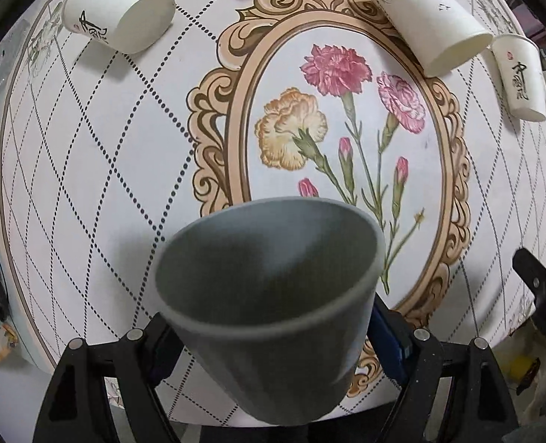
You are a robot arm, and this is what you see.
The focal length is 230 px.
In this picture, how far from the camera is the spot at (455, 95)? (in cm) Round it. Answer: From the lens, the spot at (455, 95) is about 13 cm away.
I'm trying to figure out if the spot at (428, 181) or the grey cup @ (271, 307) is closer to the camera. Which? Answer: Out of the spot at (428, 181) and the grey cup @ (271, 307), closest to the camera is the grey cup @ (271, 307).
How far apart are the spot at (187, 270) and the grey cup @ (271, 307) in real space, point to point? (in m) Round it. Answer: The Euclidean distance from the spot at (187, 270) to the grey cup @ (271, 307) measures 0.05 m.
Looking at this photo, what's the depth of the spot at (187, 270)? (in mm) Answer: The spot at (187, 270) sits 97 mm from the camera.
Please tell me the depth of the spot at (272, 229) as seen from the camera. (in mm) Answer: The spot at (272, 229) sits 109 mm from the camera.
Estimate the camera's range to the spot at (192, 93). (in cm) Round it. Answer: The spot at (192, 93) has a depth from the camera of 13 cm.
